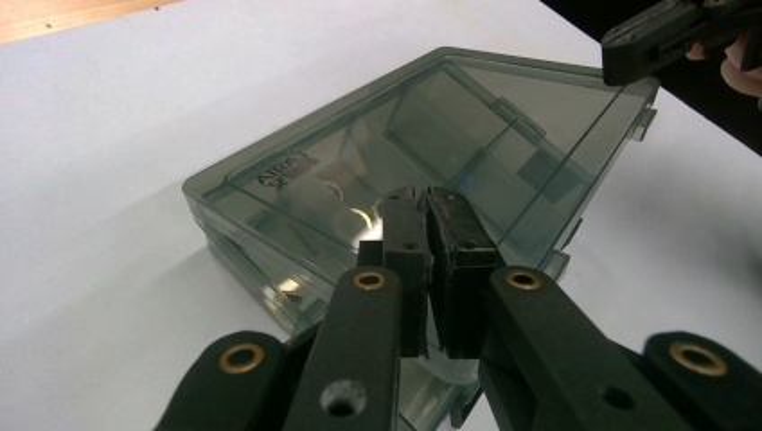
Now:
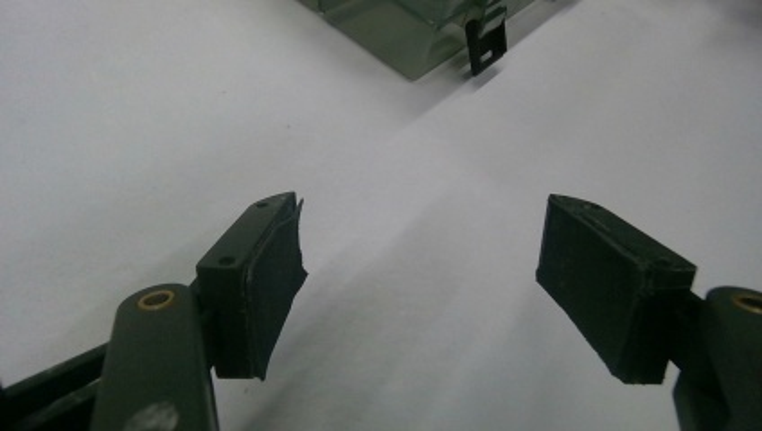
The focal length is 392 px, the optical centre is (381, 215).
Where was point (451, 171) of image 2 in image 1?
out of view
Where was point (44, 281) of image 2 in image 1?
out of view
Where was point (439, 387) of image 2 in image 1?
out of view
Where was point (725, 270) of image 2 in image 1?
out of view
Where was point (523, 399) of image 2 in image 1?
out of view
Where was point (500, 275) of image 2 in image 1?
out of view
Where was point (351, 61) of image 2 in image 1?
hidden
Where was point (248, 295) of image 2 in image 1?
on the gripper
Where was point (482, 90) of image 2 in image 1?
[462, 426]
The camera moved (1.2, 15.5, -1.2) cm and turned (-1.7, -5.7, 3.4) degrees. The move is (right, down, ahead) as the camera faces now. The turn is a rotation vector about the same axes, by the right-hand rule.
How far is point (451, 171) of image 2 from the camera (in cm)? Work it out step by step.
Match in image 1: out of view, so can't triangulate
Depth by eye ~ 16.4 cm
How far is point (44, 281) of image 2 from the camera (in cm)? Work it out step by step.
Match in image 1: out of view, so can't triangulate
Depth by eye ~ 11.5 cm
